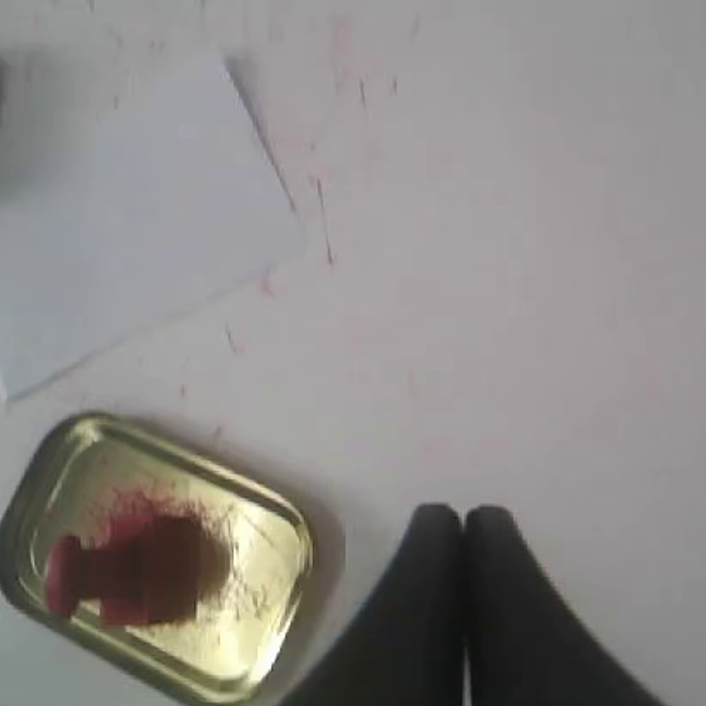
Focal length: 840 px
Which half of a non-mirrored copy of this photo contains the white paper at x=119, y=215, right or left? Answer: left
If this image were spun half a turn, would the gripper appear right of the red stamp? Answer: no
